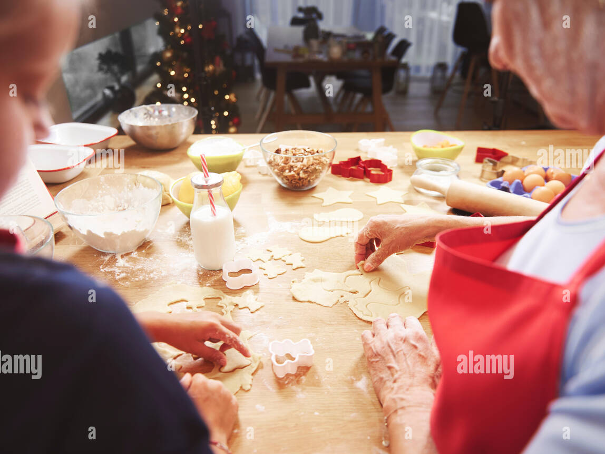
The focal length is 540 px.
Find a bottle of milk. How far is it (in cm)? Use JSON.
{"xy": [211, 224], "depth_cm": 101.2}
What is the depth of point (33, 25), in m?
0.454
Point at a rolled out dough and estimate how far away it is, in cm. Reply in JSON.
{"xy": [368, 290], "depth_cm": 101.1}
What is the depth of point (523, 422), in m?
0.644
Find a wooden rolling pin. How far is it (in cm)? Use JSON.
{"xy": [480, 198], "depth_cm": 118.9}
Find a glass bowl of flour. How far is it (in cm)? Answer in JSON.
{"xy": [111, 210], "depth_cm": 114.3}
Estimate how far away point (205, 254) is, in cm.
104.0
